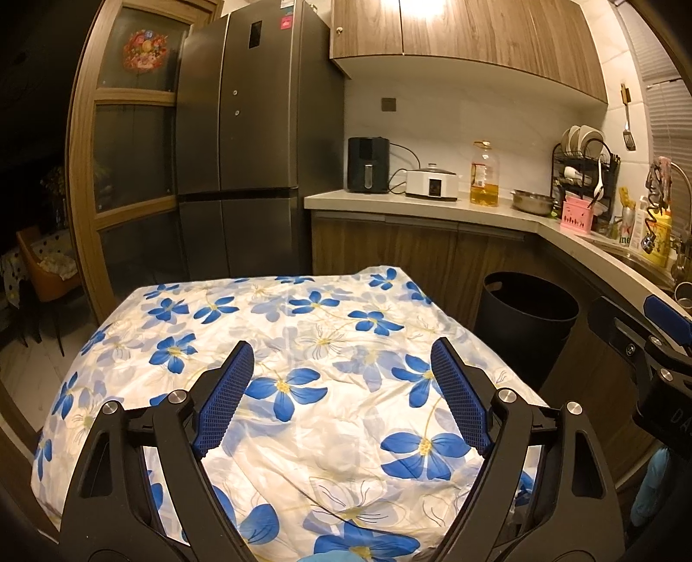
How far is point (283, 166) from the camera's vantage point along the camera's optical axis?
3.033 feet

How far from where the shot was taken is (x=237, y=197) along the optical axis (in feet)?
3.370

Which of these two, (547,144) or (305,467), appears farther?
(547,144)

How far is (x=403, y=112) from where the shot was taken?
1301mm

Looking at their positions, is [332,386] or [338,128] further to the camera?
[338,128]

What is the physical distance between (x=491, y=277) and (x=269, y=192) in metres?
0.843

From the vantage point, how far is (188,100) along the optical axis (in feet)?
3.018

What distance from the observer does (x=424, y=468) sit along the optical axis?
0.219 metres

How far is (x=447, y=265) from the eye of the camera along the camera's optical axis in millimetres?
1010

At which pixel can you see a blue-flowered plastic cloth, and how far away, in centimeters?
[303, 346], 39.5 centimeters

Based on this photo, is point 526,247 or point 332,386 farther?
point 526,247

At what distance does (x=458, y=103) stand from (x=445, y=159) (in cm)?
36.9

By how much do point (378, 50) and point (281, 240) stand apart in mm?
1030

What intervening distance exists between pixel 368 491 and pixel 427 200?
1.137 m

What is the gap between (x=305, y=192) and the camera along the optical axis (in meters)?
1.084

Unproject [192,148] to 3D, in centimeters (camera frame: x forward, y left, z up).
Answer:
(101.0, 72.6, 61.0)

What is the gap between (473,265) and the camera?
977mm

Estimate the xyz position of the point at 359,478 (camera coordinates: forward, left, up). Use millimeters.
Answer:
(211, -17, -209)
